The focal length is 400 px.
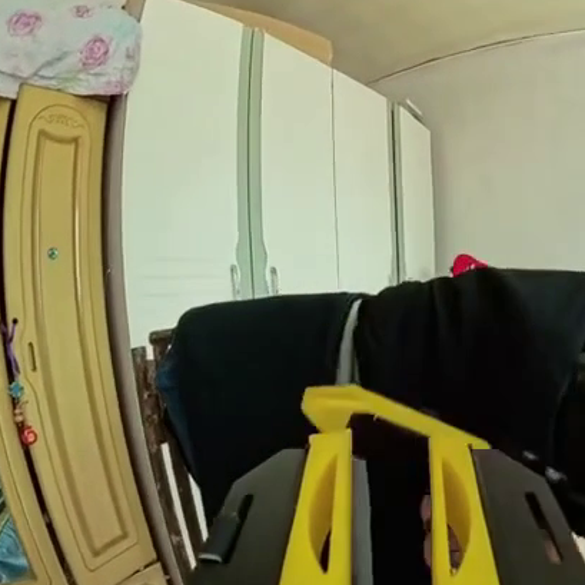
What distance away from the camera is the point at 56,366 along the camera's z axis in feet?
5.159

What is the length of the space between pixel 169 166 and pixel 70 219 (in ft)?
1.580

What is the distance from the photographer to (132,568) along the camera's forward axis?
1543 millimetres

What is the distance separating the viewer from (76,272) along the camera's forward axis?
1692 millimetres

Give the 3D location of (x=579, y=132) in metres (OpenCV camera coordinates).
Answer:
(1.773, -1.259, 2.280)

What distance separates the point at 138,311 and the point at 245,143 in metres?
0.987

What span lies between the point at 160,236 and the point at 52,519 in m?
1.278

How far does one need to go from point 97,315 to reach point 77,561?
3.472 feet

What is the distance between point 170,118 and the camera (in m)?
1.875

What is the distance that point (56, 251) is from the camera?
1.642m

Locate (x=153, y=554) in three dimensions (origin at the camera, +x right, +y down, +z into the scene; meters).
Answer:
(-0.747, 1.171, 1.639)

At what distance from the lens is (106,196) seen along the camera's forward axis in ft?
5.942

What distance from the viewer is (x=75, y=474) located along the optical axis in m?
1.512

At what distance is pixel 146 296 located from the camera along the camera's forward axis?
178.6 centimetres

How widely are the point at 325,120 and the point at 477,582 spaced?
2633 millimetres

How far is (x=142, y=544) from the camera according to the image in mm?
1617

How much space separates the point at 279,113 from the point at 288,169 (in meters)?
0.320

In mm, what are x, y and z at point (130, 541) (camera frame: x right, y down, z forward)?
(-822, 1056, 1585)
